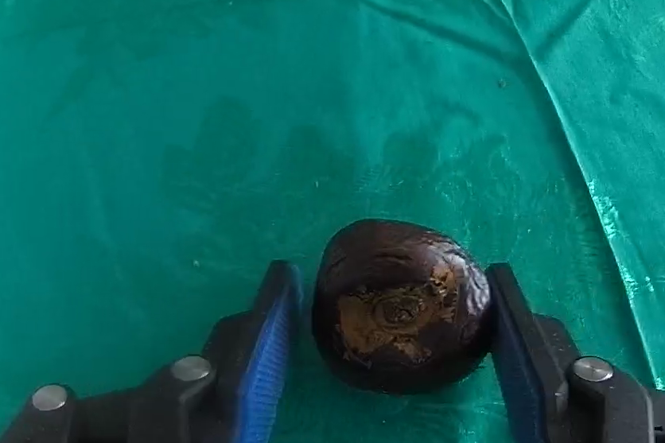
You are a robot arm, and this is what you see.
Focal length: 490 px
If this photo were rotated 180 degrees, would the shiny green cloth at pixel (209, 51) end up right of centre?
yes
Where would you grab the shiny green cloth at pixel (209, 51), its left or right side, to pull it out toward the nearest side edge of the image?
left
